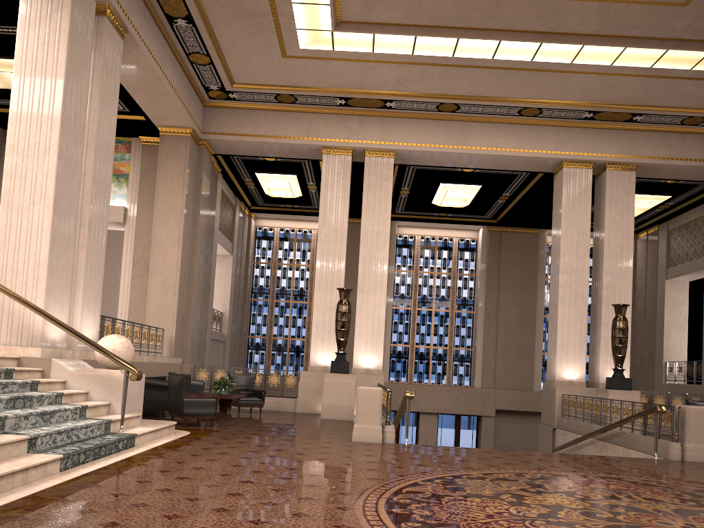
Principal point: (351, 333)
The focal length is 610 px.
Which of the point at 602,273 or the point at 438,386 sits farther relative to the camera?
the point at 438,386

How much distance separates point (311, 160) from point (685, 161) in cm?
902

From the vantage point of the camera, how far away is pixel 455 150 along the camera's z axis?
566 inches

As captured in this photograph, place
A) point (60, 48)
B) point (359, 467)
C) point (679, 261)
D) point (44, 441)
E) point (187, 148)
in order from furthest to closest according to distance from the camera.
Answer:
point (679, 261), point (187, 148), point (60, 48), point (359, 467), point (44, 441)

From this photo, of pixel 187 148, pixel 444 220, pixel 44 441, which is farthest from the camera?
pixel 444 220

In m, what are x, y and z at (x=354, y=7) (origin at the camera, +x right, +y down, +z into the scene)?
(0.04, -5.76, 10.72)

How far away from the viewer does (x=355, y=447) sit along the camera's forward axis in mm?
8168

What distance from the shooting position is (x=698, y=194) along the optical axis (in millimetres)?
16957

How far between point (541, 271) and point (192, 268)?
1246cm

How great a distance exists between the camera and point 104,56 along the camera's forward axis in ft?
30.3

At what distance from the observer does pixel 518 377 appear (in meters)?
20.9

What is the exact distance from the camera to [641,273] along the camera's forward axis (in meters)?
20.7

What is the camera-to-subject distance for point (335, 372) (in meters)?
12.8

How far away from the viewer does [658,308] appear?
19.4 meters

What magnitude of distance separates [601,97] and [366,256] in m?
6.23

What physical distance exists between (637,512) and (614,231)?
1085 cm

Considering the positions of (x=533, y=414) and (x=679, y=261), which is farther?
(x=533, y=414)

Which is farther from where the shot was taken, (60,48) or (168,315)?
(168,315)

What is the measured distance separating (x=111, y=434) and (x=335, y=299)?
26.5 feet

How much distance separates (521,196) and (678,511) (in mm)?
14047

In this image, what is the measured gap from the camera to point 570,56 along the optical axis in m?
11.6

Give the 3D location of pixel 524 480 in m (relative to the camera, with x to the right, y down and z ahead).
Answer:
(1.81, 1.54, 6.33)

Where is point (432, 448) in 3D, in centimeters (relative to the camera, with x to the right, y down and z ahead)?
(115, 163, 859)
